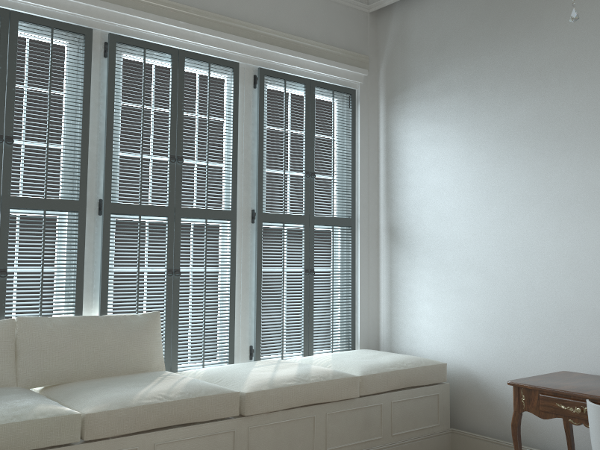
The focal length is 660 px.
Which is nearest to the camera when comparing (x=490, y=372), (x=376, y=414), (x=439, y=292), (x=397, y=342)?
(x=376, y=414)

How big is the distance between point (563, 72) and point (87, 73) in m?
2.72

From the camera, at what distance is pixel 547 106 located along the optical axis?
3.89 meters

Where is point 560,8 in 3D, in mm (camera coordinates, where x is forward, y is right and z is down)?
(3838, 1537, -1279)

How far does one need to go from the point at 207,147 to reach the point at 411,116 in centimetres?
155

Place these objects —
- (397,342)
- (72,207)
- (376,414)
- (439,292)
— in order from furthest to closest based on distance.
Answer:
(397,342) > (439,292) > (376,414) > (72,207)

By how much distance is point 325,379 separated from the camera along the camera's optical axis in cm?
362

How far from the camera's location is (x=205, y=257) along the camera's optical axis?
406cm

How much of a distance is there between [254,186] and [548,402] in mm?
2221

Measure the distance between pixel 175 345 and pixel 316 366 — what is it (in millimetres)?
839

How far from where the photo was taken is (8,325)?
3306 millimetres

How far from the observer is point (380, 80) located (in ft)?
16.5

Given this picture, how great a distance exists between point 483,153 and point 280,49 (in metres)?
1.52

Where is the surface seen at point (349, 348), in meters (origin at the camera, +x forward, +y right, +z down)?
(4.76, 0.36, 0.88)

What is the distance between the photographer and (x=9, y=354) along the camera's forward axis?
10.7ft

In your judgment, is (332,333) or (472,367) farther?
(332,333)

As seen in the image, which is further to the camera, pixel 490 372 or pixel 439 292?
pixel 439 292

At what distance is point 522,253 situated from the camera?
398 cm

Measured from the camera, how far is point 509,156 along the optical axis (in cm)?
408

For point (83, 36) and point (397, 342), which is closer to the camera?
point (83, 36)

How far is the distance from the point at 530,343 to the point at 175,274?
7.04 feet

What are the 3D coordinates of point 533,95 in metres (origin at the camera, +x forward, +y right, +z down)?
(3.96, 1.42, -0.78)

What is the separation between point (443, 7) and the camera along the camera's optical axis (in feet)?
14.9
